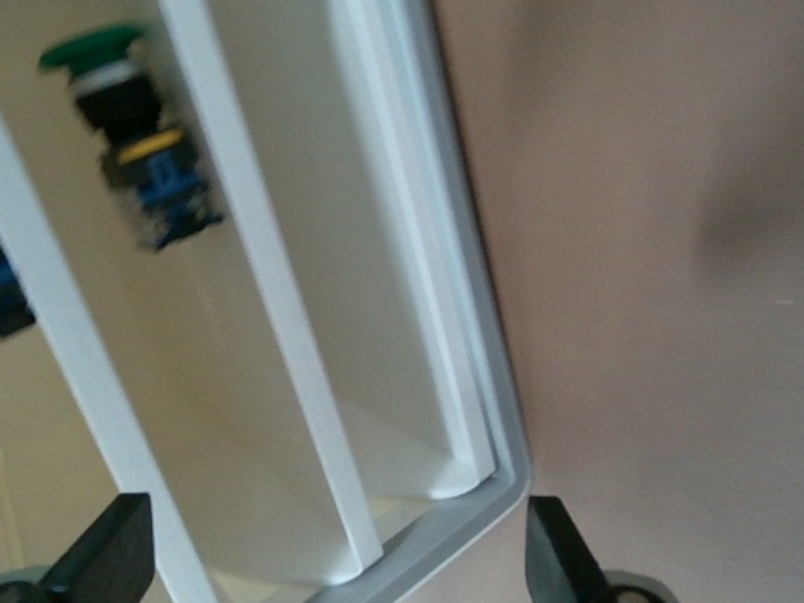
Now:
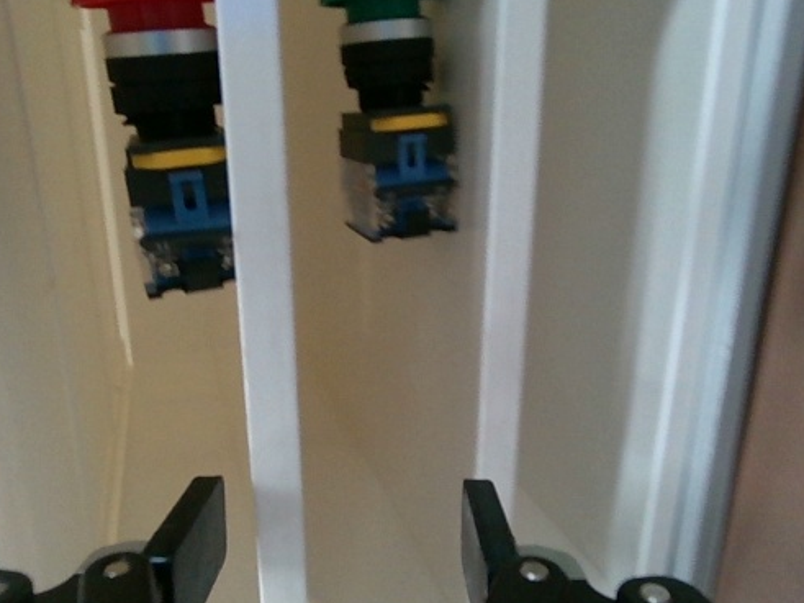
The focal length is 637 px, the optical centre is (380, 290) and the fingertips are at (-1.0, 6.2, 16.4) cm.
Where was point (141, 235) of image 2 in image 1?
out of view
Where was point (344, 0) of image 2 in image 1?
[60, 63]
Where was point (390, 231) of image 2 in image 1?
[170, 236]
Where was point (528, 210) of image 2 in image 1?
[260, 185]
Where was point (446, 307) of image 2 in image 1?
[238, 283]
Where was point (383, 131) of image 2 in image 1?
[130, 160]
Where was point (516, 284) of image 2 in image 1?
[272, 244]
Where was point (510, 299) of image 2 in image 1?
[271, 257]
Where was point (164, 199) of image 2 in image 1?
out of view
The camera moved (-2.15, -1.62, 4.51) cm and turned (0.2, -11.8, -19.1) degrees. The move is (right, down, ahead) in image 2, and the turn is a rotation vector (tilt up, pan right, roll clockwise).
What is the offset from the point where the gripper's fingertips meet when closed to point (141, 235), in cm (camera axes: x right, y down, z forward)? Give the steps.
Same point in image 1: out of view, so can't triangulate
Depth by eye ≈ 16.1 cm
Right of the camera = (x - centre x) × depth / focal length = (141 - 380) × 16.1 / 637 = -6.0 cm
Down from the camera = (y - centre y) × depth / focal length = (235 - 290) × 16.1 / 637 = -1.4 cm
From the fingertips = (right, down, depth) - fingertips = (-6.0, -1.4, 16.1) - (-1.0, 6.2, 16.4) = (-5.0, -7.6, -0.3) cm
Is that point where the fingertips would close? no
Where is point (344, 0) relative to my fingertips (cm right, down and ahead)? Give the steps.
Same point in image 1: (60, 63)
Lens distortion: small
Corrected for the turn = (60, 63) rotated by (-0.2, 11.8, 19.1) degrees = (292, 14)
Parallax in x = 292 - 344 = -52 px
Pixels from centre = 292 - 380 = -88 px
Depth = (focal length × move right - pixels from centre × move ahead) / parallax = (637 × (-2.15) - (-88) × 4.51) / (-52) = (-1369.55 - (-396.88)) / (-52) = -972.67 / (-52) = 18.7 cm
Right of the camera = (x - centre x) × depth / focal length = (344 - 380) × 18.7 / 637 = -1.1 cm
Down from the camera = (y - centre y) × depth / focal length = (0 - 290) × 18.7 / 637 = -8.5 cm
From the fingertips = (right, down, depth) - fingertips = (-1.1, -8.5, 18.7) - (-1.0, 6.2, 16.4) = (-0.1, -14.7, 2.3) cm
Is that point where the fingertips would close? no
